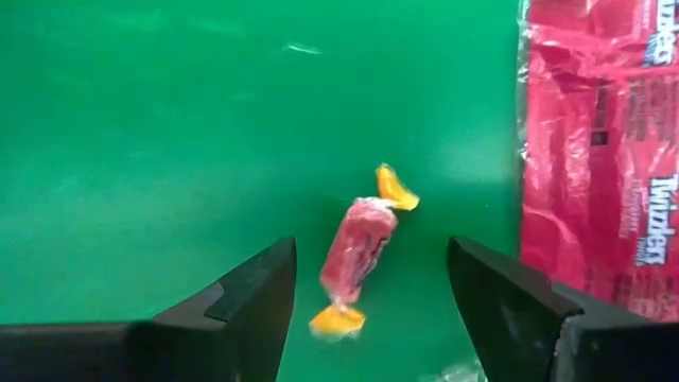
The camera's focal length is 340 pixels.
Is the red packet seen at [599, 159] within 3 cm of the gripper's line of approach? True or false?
false
